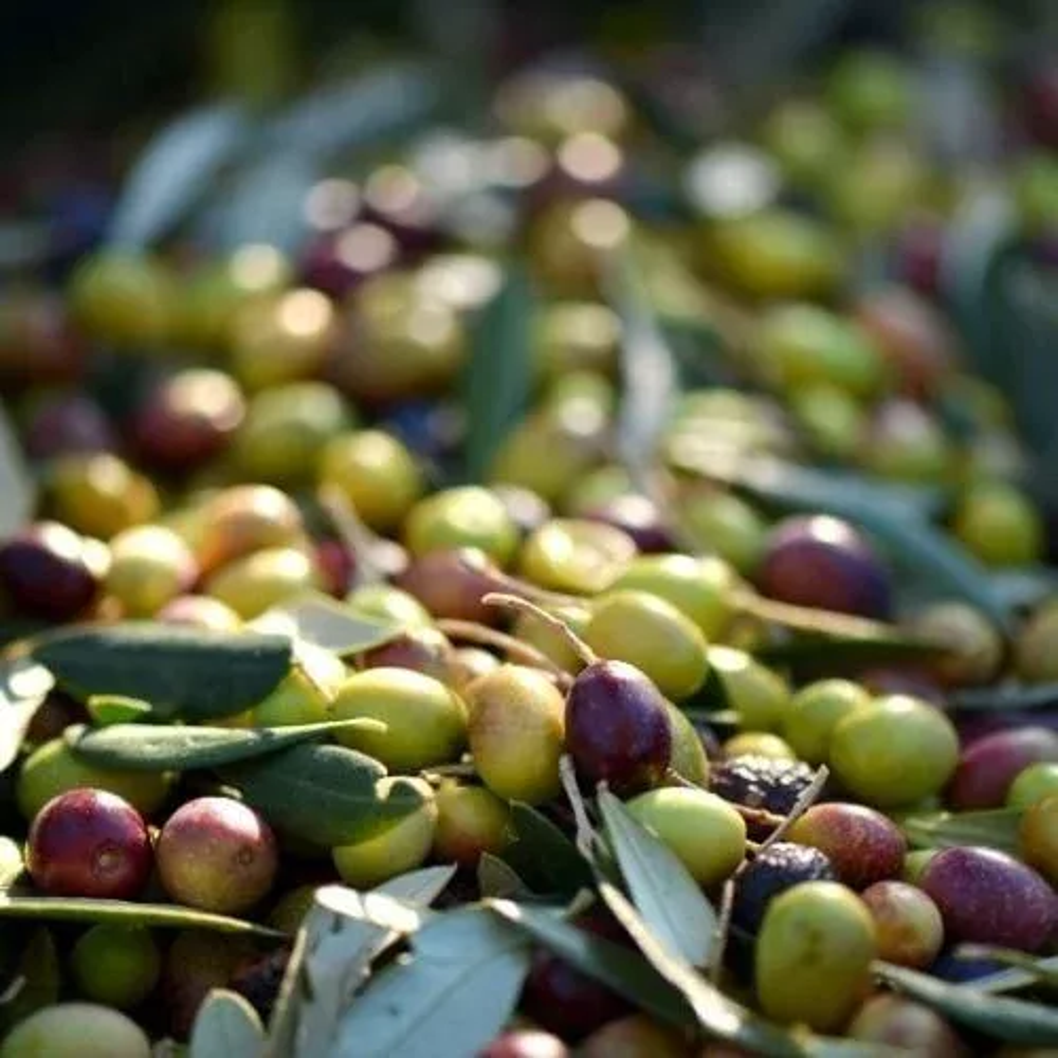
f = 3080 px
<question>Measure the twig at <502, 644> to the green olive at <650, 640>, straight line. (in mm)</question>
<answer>22 mm</answer>
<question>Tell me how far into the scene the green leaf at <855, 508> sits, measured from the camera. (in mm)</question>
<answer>527 mm</answer>
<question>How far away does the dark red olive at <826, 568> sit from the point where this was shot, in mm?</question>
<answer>491 mm</answer>
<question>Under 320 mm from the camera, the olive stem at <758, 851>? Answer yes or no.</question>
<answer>no</answer>
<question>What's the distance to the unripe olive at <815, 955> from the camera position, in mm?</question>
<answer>378 mm</answer>
